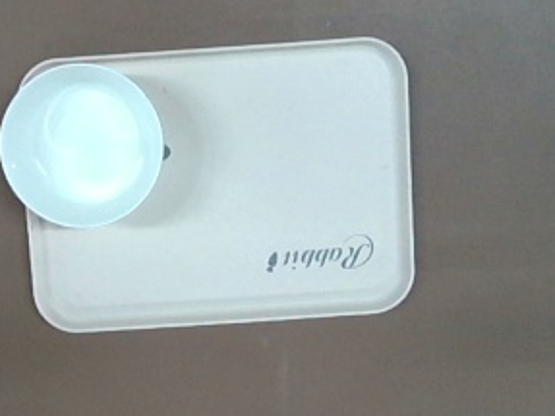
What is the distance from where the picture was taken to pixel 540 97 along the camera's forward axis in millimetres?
631

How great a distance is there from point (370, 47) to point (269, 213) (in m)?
0.153

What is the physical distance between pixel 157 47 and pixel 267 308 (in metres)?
0.228

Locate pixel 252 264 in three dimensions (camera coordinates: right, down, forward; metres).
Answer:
(-0.022, 0.045, 0.613)

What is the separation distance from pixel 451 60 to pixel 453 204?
0.114 m

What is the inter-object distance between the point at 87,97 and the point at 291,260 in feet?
0.681

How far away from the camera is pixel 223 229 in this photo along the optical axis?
60.6cm

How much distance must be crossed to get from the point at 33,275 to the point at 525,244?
0.398 metres

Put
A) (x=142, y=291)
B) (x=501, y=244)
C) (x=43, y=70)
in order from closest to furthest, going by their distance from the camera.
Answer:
(x=43, y=70), (x=142, y=291), (x=501, y=244)

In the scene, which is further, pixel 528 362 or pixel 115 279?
pixel 528 362

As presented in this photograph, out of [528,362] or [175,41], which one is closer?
[175,41]

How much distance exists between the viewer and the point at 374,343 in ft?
2.097

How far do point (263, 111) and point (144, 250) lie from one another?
0.482 ft

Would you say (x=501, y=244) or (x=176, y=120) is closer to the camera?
(x=176, y=120)

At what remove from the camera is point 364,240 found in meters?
0.624

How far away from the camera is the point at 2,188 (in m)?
0.574

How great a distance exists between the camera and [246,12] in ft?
1.916

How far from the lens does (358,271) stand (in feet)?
2.056

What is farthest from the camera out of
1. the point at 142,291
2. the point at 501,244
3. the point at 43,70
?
the point at 501,244

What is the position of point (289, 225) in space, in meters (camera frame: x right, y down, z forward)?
(0.007, 0.013, 0.613)

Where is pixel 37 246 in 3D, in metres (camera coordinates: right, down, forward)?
(-0.193, 0.032, 0.584)

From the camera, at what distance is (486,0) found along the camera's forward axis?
2.009 ft

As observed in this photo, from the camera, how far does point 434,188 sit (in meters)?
0.629
